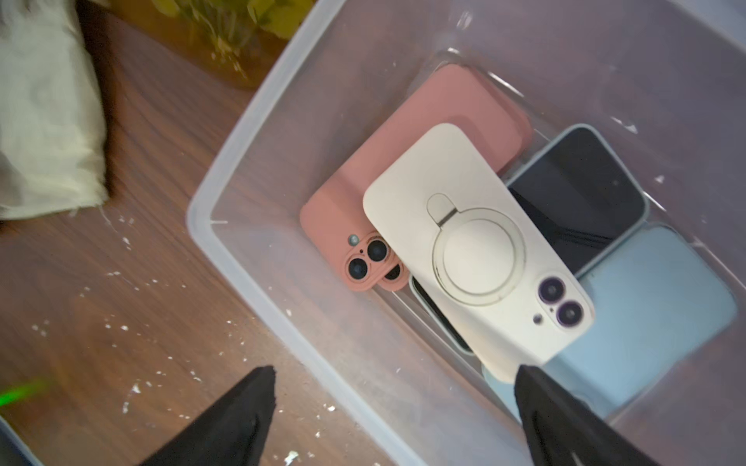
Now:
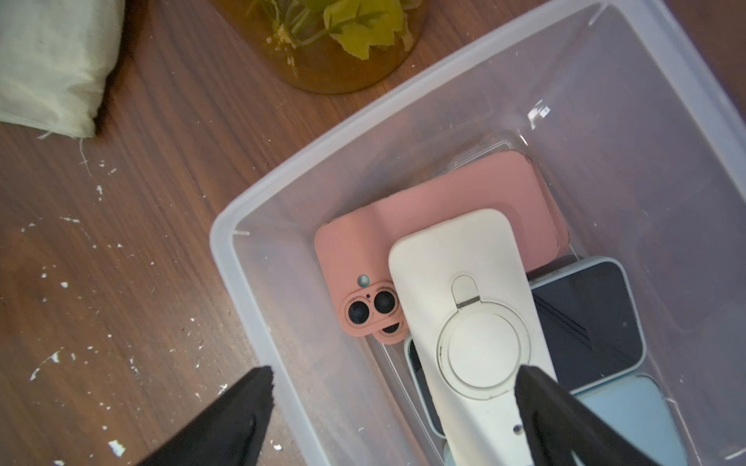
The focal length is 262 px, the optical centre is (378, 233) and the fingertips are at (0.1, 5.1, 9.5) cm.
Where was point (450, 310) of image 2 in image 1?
[433, 232]
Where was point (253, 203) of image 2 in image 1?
[218, 187]
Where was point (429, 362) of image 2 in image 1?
[432, 286]
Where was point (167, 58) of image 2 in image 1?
[142, 110]
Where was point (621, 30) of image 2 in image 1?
out of view
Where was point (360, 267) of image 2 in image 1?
[347, 229]
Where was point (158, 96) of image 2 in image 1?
[145, 144]
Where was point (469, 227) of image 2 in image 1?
[425, 150]
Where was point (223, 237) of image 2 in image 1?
[202, 229]
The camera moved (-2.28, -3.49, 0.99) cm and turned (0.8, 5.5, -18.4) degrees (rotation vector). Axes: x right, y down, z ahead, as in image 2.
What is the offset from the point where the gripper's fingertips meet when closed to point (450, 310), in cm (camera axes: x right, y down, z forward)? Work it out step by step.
Same point in image 1: (433, 232)
Lens distortion: small, but non-square pixels can throw off triangulation
Estimated depth ≈ 15.7 cm
Right of the camera ≈ 4.3 cm
Down from the camera ≈ 4.3 cm
Offset = (right, down, depth) − fingertips = (4.3, 4.3, 15.7) − (0.1, 5.1, 9.5) = (4.2, -0.8, 6.2) cm
Between the fingers? no
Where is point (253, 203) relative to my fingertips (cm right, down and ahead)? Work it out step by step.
Same point in image 1: (218, 187)
Lens distortion: small
Without the rotation = (218, 187) rotated by (-0.8, -5.5, 18.4) degrees = (207, 133)
Shift in y = 133 − 203 = -70 px
Pixels from centre = 133 − 233 = -100 px
Depth = (focal length × move down − pixels from centre × move ahead) / shift = (262 × (-3.49) − (-100) × 0.99) / (-70) = (-914.38 − (-99)) / (-70) = -815.38 / (-70) = 11.6 cm
Right of the camera = (x − centre x) × depth / focal length = (253 − 378) × 11.6 / 262 = -5.5 cm
Down from the camera = (y − centre y) × depth / focal length = (203 − 233) × 11.6 / 262 = -1.3 cm
Offset = (right, down, depth) − fingertips = (-5.5, -1.3, 11.6) − (0.1, 5.1, 9.5) = (-5.6, -6.4, 2.1) cm
Between the fingers? no
